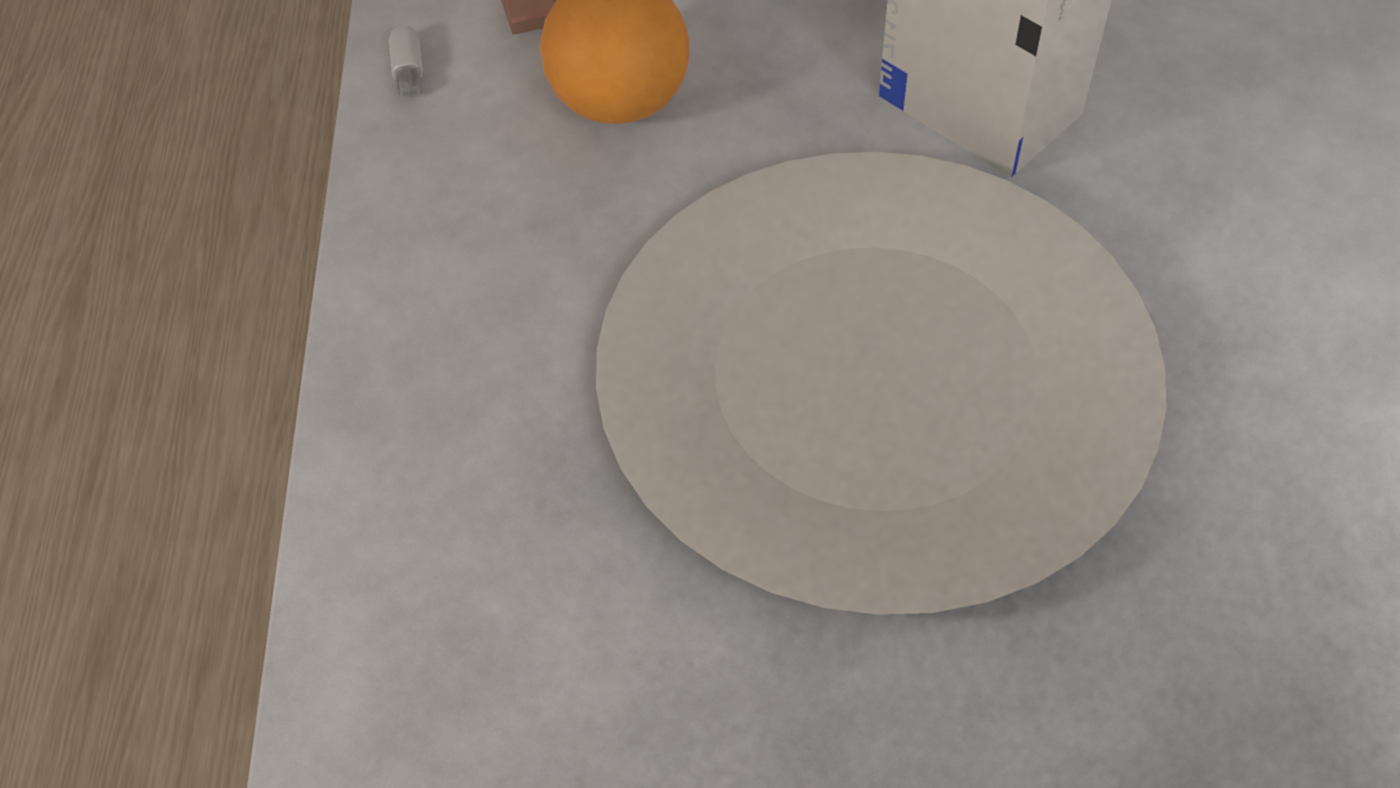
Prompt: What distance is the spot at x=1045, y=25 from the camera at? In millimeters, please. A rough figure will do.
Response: Approximately 689 mm.

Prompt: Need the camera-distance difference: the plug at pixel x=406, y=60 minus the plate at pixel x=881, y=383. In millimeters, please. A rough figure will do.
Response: It's 125 mm farther away.

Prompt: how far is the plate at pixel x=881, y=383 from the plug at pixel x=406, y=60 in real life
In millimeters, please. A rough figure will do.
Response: It comes to 336 mm.

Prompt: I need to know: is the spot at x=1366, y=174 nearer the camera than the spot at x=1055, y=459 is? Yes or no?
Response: No.

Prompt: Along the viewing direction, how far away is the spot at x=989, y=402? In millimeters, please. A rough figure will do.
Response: Maybe 687 mm.

